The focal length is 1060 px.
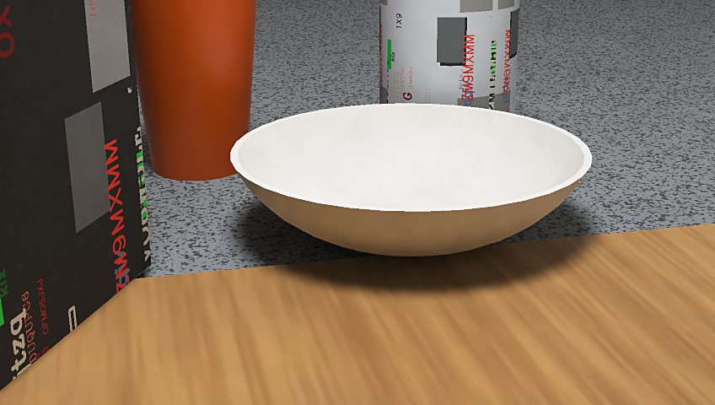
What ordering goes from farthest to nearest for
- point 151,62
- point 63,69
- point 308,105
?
point 308,105, point 151,62, point 63,69

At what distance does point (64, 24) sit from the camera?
0.33m

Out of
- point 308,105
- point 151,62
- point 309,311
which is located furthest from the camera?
point 308,105

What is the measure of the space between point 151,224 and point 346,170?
0.296 feet

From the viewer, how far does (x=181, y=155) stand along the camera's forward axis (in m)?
0.50

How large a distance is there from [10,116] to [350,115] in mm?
209

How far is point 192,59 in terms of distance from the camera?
48.2cm

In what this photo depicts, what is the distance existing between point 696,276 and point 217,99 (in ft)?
0.75

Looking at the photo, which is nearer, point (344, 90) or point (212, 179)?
point (212, 179)

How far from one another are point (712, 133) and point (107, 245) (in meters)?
0.35

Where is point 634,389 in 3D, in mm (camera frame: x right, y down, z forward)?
(82, 56, 316)

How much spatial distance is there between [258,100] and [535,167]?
24.1cm

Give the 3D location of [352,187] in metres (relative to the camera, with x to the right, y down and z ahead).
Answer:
(-0.002, -0.007, 0.474)

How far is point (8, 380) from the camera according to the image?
0.32m

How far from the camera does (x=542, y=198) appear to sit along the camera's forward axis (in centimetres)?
38.0

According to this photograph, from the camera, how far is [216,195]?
19.21 inches

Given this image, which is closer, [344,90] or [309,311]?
[309,311]

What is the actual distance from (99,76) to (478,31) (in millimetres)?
204

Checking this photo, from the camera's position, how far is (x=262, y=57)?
76.5 cm

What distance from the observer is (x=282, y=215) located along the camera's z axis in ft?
1.31

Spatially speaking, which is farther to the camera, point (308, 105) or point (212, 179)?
point (308, 105)

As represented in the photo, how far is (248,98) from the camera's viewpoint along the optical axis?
20.12 inches

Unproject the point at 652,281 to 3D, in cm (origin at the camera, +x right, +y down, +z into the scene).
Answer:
(10.8, 2.9, 38.9)
